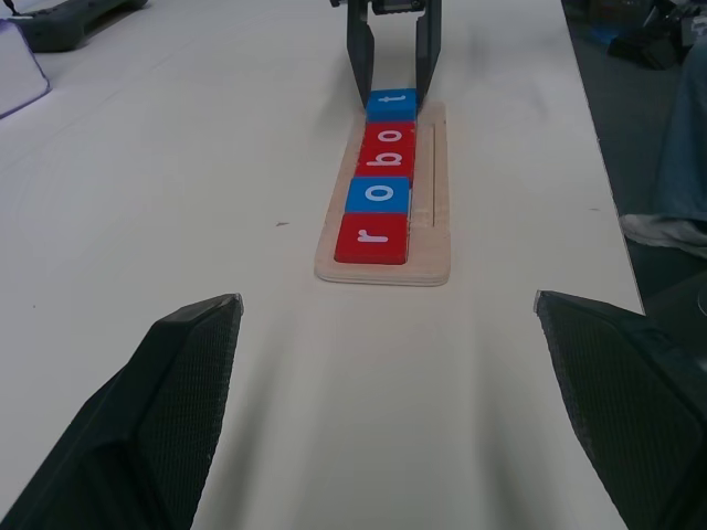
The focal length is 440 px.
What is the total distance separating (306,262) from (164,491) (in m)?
0.138

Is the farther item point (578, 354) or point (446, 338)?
point (446, 338)

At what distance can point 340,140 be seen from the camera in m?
0.267

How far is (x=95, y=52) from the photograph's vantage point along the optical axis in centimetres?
43.5

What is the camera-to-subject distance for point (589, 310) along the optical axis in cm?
8.2

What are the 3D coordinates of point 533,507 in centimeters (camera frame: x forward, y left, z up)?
(12.1, -5.0, -6.8)

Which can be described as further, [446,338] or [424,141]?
[424,141]

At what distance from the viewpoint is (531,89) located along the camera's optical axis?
297 millimetres

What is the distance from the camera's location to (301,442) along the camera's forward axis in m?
0.139

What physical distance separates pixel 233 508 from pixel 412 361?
7.4cm

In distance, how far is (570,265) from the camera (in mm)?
185

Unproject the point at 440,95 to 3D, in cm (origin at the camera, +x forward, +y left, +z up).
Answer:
(30.0, -5.9, 11.9)

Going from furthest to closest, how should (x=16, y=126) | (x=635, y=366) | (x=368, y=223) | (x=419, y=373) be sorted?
(x=16, y=126)
(x=368, y=223)
(x=419, y=373)
(x=635, y=366)

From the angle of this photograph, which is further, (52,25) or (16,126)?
(52,25)

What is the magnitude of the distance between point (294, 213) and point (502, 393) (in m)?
0.132

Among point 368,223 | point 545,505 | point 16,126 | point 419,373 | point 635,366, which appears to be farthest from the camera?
point 16,126

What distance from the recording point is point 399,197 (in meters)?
0.213

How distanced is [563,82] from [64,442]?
0.345 m

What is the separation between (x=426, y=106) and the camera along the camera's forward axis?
0.291 metres

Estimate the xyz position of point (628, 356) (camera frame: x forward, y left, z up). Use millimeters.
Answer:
(70, -45, -15)

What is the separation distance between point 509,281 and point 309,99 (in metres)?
0.204

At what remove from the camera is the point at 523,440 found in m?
0.134

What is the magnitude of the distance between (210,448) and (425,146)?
215 millimetres
